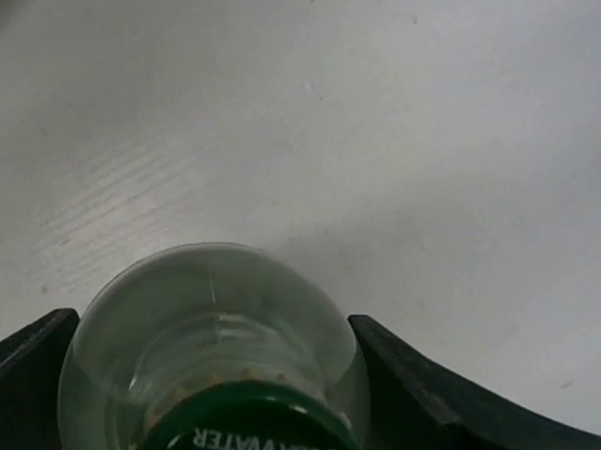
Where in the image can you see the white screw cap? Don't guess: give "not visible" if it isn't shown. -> not visible
At which pixel can you see the green metal cap, and how far away, in m? Don't guess: give "not visible" if it isn't shown. -> (219, 413), 0.07 meters
